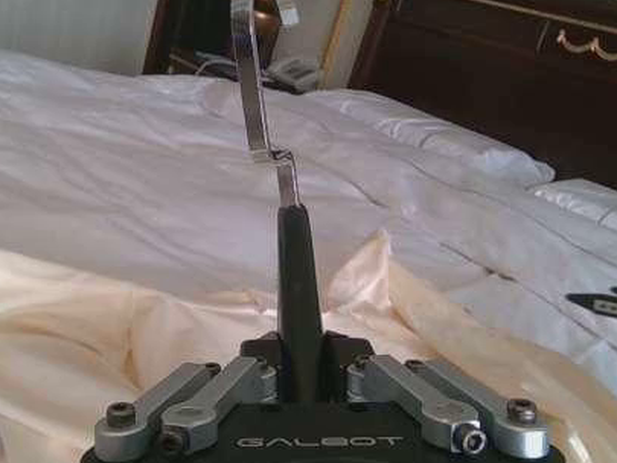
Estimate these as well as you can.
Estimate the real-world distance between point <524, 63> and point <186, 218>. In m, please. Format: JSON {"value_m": 1.634}
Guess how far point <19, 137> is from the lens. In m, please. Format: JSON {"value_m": 0.882}
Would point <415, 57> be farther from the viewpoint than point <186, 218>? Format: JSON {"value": true}
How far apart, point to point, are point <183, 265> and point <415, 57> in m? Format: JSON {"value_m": 1.903}
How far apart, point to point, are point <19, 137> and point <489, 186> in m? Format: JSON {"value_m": 0.916}
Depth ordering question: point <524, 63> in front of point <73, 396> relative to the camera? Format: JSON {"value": false}
